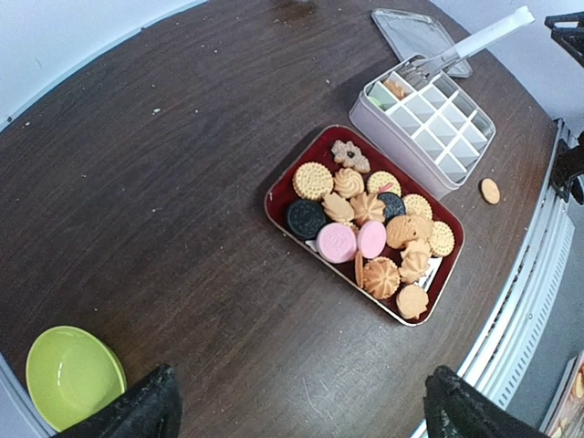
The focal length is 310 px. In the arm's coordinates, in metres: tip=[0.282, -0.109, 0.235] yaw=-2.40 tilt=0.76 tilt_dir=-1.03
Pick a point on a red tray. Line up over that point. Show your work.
Red tray: at (278, 210)
Spot straight below the gripper: (262, 346)
Gap right in the image: about 0.013 m
Gap up in the image: about 0.151 m
Image right, in the arm's axes = (cos(yaw), sin(yaw)) = (cos(-2.40), sin(-2.40)) = (-0.737, -0.675)
Image up, in the arm's axes = (-sin(yaw), cos(yaw)) = (0.675, -0.737)
Move = gap right * image right + gap up * image up = 0.013 * (-0.737, -0.675) + 0.151 * (0.675, -0.737) = (0.092, -0.120) m
New position = tip + move = (0.282, -0.109) + (0.092, -0.120) = (0.374, -0.229) m
Distance to move = sqrt(0.092^2 + (-0.120)^2) = 0.151 m
Lined up before the move (within 0.02 m)? 0.151 >= 0.02, so no
